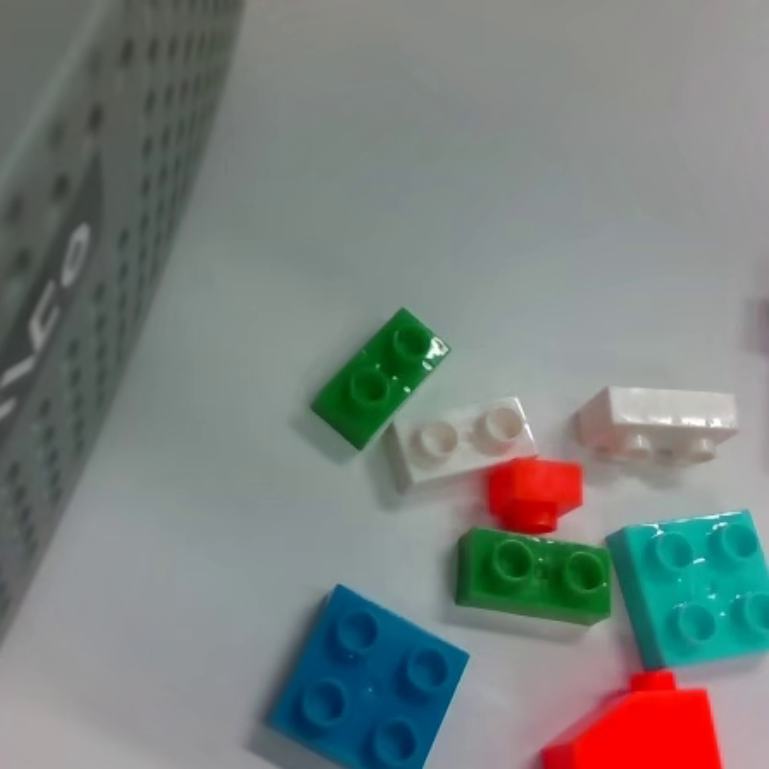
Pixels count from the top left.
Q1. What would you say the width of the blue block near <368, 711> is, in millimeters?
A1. Roughly 31 mm.

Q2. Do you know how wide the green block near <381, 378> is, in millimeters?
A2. It's about 16 mm across.

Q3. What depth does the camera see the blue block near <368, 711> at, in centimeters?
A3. The depth is 20.8 cm.

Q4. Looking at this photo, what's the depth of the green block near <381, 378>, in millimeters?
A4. 233 mm from the camera.

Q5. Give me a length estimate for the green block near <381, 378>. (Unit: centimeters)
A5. My estimate is 3.2 cm.

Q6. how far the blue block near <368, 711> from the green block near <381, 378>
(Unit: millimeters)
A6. Straight line: 72 mm.

